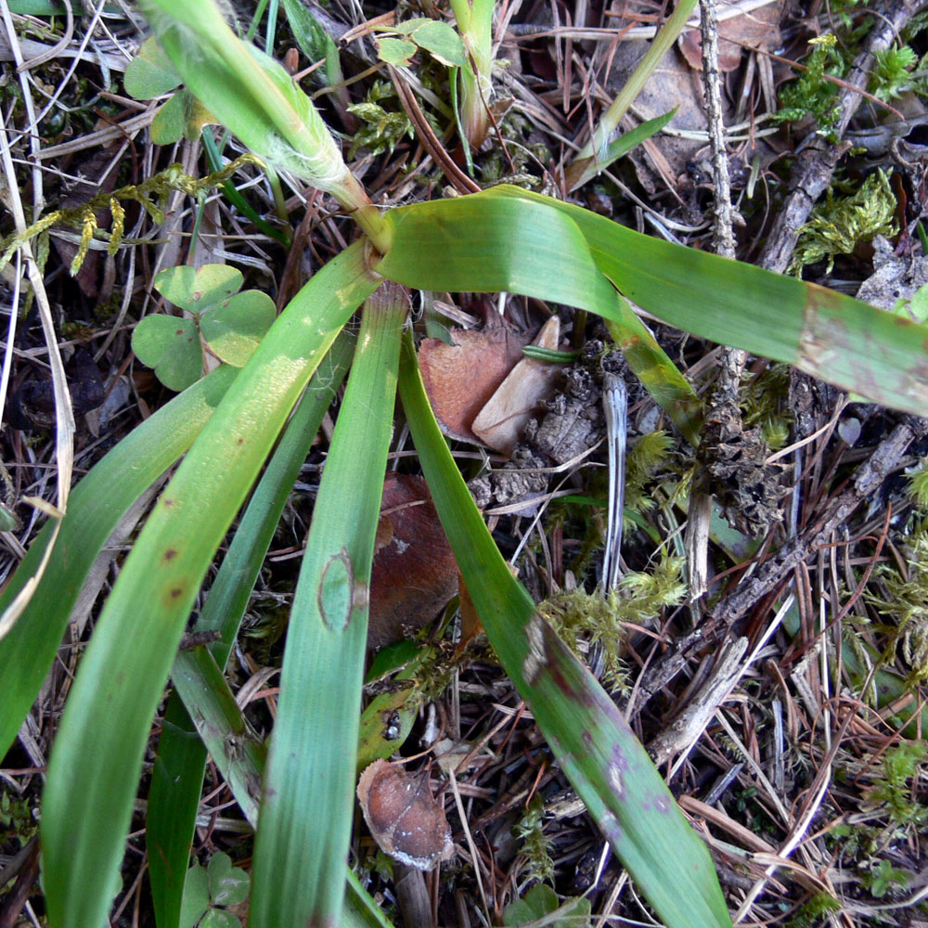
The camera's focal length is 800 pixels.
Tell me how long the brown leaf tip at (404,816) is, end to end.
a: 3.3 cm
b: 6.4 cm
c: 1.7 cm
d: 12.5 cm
c
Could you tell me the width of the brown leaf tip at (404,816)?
1.1 cm
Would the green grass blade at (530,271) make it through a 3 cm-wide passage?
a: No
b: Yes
b
